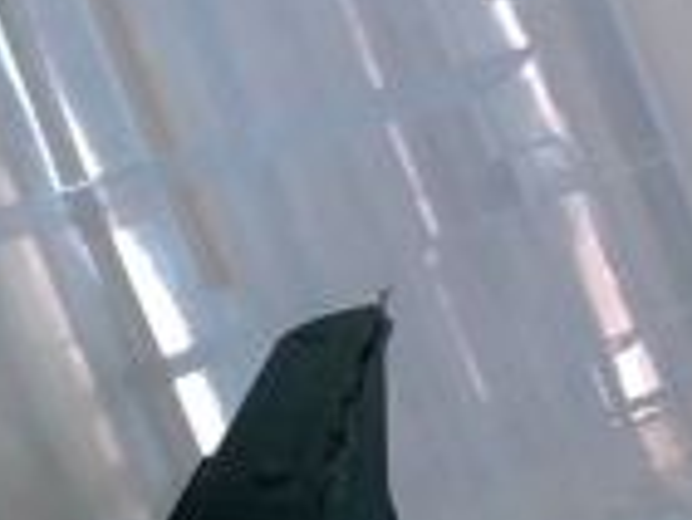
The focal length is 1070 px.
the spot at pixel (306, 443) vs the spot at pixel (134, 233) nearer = The spot at pixel (306, 443)
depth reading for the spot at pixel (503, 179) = 13.7 inches
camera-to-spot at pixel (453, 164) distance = 13.6 inches
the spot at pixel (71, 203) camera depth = 12.7 inches
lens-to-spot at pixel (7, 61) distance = 12.8 inches
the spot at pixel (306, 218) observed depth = 13.1 inches
